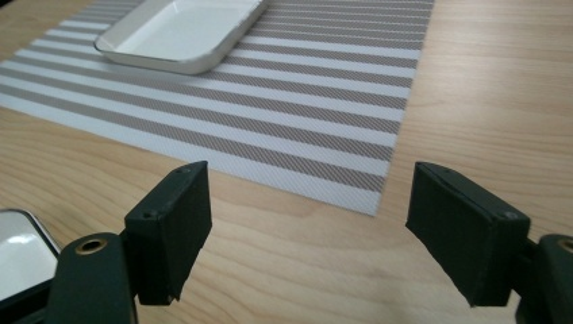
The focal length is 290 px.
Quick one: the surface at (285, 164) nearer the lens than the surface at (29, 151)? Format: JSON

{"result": true}

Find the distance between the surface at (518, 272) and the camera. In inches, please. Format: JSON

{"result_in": 2.7}

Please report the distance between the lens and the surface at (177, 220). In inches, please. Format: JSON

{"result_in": 3.0}

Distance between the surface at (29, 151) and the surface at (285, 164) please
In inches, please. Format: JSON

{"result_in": 8.6}

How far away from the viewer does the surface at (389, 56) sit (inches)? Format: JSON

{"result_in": 9.1}

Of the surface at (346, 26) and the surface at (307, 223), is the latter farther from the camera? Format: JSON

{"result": false}

